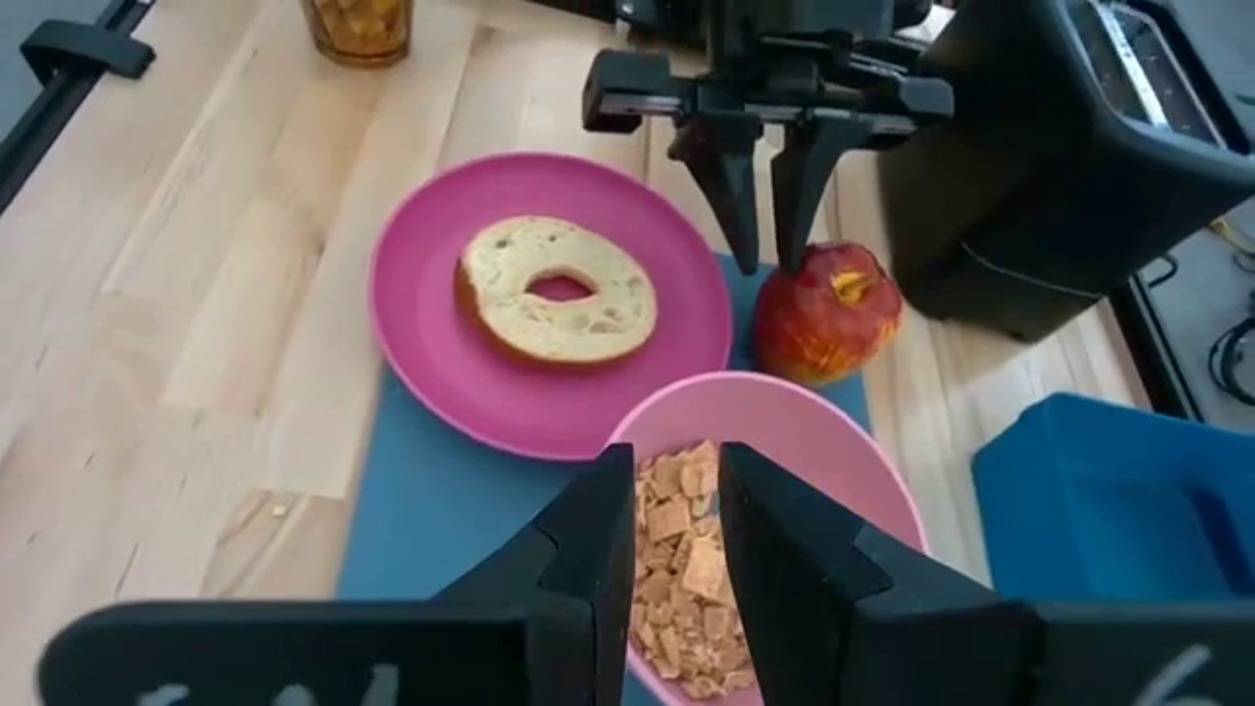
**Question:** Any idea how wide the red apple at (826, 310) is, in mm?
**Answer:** 82 mm

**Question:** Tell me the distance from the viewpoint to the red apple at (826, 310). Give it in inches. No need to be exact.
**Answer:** 12 in

